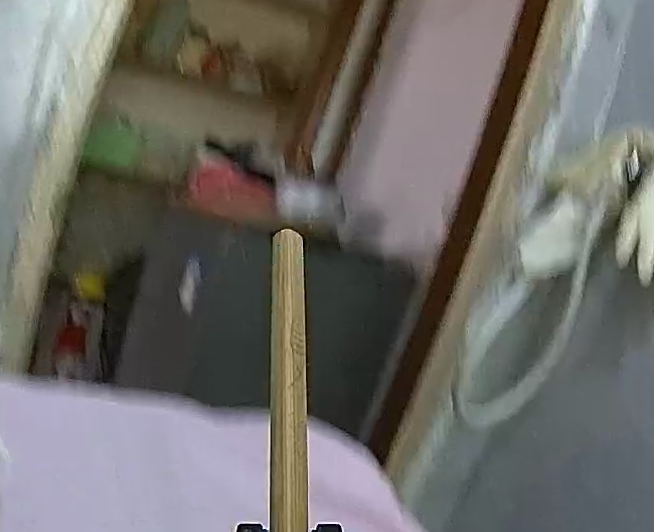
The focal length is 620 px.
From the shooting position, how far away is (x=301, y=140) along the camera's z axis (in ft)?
6.859

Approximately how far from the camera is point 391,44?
193.3cm

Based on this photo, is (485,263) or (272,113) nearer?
(485,263)

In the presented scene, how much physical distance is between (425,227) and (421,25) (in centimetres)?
71.4

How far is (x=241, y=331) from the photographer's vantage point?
1.259m

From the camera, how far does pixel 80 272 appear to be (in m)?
1.972

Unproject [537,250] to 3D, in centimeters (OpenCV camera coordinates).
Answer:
(31.5, -3.2, 89.4)

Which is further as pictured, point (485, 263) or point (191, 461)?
point (485, 263)

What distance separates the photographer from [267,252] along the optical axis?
1244 mm

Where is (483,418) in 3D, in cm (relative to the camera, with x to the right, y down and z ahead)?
(25.8, 24.1, 96.3)

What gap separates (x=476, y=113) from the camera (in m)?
1.427

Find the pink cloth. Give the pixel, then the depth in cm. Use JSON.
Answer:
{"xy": [128, 472], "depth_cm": 39.7}

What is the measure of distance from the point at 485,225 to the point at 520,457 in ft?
1.305

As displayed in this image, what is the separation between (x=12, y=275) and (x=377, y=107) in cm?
140.9

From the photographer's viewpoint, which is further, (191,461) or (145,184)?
(145,184)

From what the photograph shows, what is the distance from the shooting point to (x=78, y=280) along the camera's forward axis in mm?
1911

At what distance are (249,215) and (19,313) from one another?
73.7cm

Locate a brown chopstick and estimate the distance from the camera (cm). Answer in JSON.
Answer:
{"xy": [289, 411], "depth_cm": 13.5}

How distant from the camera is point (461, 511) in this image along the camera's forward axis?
1058 mm
